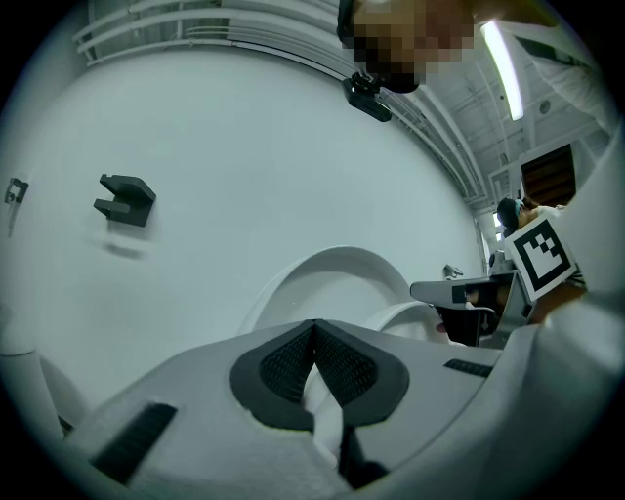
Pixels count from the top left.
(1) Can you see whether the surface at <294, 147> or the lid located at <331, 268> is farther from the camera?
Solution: The surface at <294, 147>
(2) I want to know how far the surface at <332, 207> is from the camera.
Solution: 18.2 inches
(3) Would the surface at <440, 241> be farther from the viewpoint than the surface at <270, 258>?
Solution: Yep
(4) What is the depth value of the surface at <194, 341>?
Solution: 8.7 inches
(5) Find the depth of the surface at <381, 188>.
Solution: 25.1 inches
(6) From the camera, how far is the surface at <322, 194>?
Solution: 18.0 inches
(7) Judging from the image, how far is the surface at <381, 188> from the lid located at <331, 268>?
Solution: 23.8 inches
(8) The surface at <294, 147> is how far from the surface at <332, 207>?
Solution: 10.0 inches
